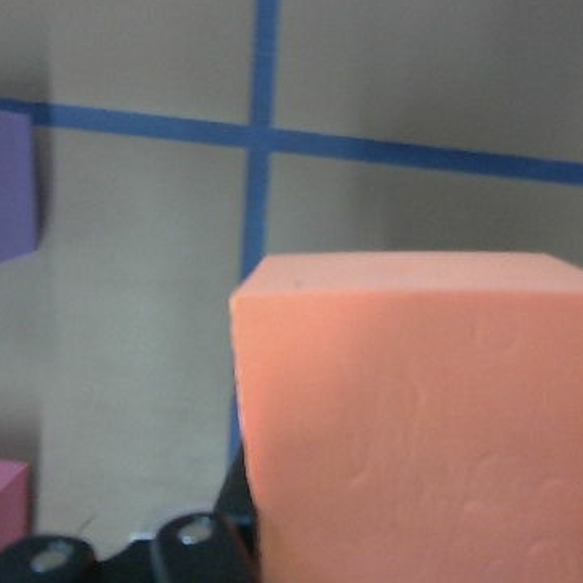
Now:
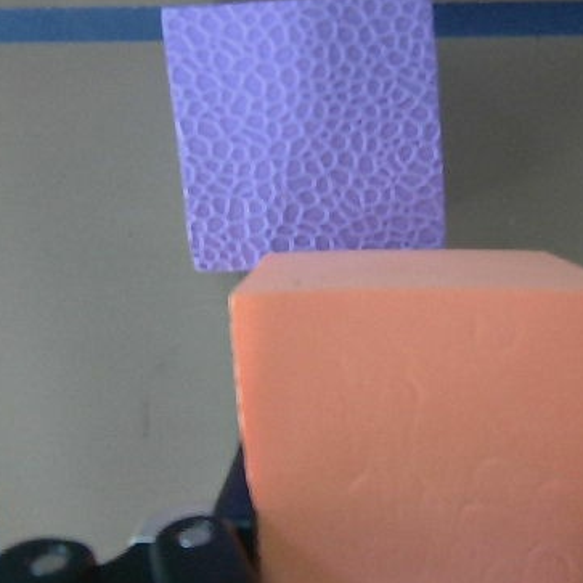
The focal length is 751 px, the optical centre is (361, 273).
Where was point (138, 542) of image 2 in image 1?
on the gripper
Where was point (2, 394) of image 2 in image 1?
out of view
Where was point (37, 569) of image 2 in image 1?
on the gripper
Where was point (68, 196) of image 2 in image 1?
out of view
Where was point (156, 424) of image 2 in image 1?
out of view
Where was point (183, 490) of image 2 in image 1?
out of view
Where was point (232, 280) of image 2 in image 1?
out of view
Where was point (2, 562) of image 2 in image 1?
on the gripper
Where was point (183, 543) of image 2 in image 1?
on the gripper
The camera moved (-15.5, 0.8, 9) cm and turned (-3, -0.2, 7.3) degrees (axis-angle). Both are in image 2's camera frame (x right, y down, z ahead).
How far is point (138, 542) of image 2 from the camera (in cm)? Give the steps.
In image 1: it moves with the camera, so can't triangulate
Depth ~ 10.7 cm
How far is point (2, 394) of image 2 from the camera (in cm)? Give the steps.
In image 1: out of view, so can't triangulate
Depth ~ 24.2 cm
